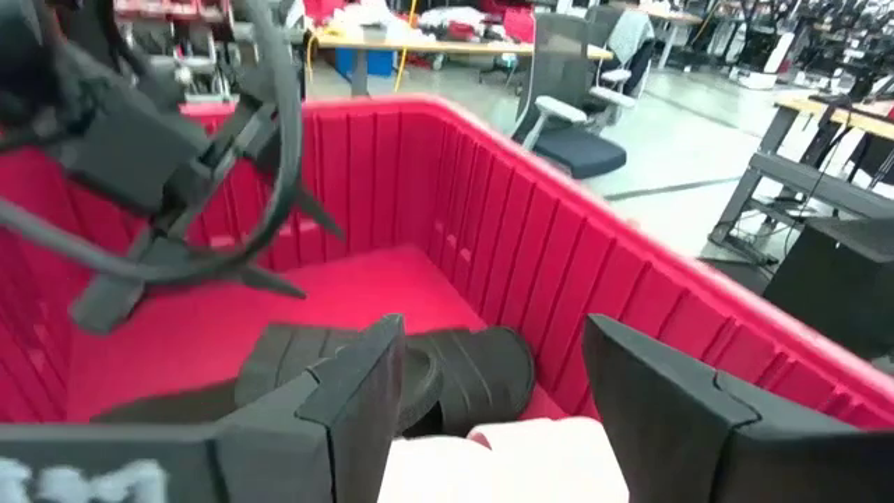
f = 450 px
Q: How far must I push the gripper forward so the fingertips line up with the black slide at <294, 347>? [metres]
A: 0.195
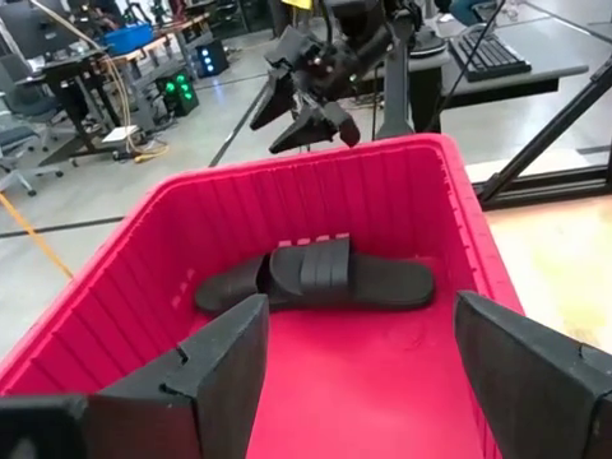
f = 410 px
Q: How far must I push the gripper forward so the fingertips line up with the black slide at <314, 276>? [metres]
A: 0.407
